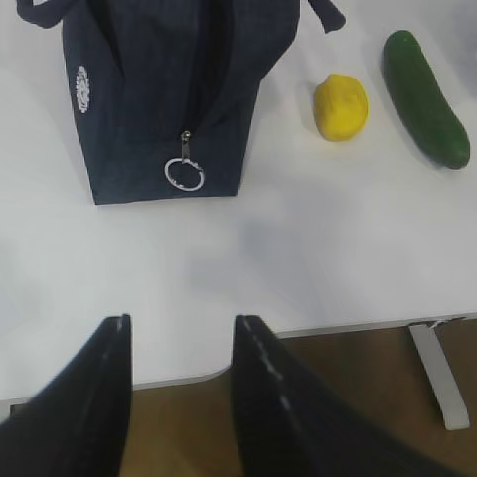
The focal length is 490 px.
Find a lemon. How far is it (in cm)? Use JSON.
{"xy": [340, 105], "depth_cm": 44.9}
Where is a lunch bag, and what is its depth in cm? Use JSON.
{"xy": [164, 95], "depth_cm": 31.2}
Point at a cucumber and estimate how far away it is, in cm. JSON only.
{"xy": [424, 97], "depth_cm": 45.5}
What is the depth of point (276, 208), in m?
0.422
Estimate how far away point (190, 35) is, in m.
0.275
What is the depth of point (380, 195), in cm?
44.0
